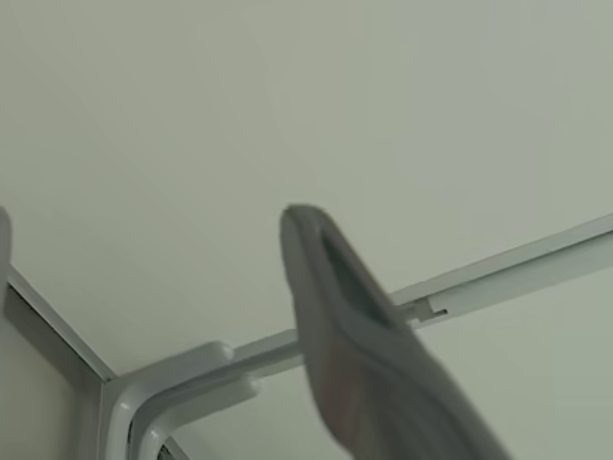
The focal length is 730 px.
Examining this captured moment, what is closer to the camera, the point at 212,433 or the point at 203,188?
the point at 203,188

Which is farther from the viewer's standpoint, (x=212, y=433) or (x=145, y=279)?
(x=212, y=433)

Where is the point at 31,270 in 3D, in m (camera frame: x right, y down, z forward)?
(-0.323, 0.049, 0.830)

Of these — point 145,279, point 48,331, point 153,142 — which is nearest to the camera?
point 153,142

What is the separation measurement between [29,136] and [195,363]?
1.295 feet

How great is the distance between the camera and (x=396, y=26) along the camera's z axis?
0.692 m

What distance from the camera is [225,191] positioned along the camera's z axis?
0.793 metres

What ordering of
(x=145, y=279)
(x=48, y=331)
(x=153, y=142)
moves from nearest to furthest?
1. (x=153, y=142)
2. (x=145, y=279)
3. (x=48, y=331)

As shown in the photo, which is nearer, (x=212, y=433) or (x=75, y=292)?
(x=75, y=292)

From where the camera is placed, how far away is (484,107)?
76.3 centimetres

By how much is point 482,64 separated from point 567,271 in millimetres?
307

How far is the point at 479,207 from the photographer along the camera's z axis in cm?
84.6

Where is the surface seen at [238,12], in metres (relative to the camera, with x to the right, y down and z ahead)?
(-0.061, -0.201, 0.662)

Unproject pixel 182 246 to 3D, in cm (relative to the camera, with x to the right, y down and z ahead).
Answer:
(-14.2, 1.9, 83.5)

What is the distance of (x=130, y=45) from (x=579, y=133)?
46.4 centimetres

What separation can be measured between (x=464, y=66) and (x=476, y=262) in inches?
10.32

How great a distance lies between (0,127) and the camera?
70.5 centimetres

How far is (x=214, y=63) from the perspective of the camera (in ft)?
2.266

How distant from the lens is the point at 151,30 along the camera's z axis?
0.661 meters

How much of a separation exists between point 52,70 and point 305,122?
260 mm

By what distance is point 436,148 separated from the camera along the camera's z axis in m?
0.788

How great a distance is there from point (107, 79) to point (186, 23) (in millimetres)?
99

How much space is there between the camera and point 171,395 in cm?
101.5
